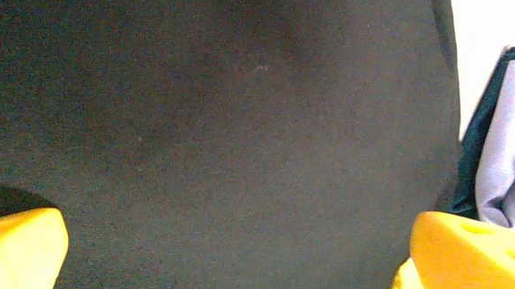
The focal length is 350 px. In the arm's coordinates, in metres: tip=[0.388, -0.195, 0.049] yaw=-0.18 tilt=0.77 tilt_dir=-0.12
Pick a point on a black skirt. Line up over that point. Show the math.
Black skirt: pixel (222, 87)
Where the gripper would land: (164, 172)
Error right in the picture ≈ 0.026 m
Error up in the picture ≈ 0.023 m
Picture right, in the arm's axes = (cos(yaw), sin(yaw)) = (cos(-0.18), sin(-0.18)) = (0.984, -0.179)
Picture up, in the arm's axes = (-sin(yaw), cos(yaw)) = (0.179, 0.984)
Move = error right × picture right + error up × picture up = 0.026 × (0.984, -0.179) + 0.023 × (0.179, 0.984) = (0.030, 0.018) m
Goal = tip + move = (0.388, -0.195) + (0.030, 0.018) = (0.418, -0.177) m
Length of the move = √(0.030² + 0.018²) = 0.035 m
Lined up already (within 0.02 m)? 0.035 ≥ 0.02, so no
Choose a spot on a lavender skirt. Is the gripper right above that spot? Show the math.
Lavender skirt: pixel (502, 151)
Where the gripper would land: (164, 172)
Error right in the picture ≈ 0.388 m
Error up in the picture ≈ -0.136 m (measured parallel to the ground, though from here the point appears above the landing spot)
Picture right, in the arm's axes = (cos(yaw), sin(yaw)) = (cos(-0.18), sin(-0.18)) = (0.984, -0.179)
Picture up, in the arm's axes = (-sin(yaw), cos(yaw)) = (0.179, 0.984)
Move = error right × picture right + error up × picture up = 0.388 × (0.984, -0.179) + (-0.136) × (0.179, 0.984) = (0.357, -0.203) m
Goal = tip + move = (0.388, -0.195) + (0.357, -0.203) = (0.745, -0.398) m
Length of the move = √(0.357² + (-0.203)²) = 0.411 m
Lined up (within 0.02 m)? 0.411 ≥ 0.02, so no
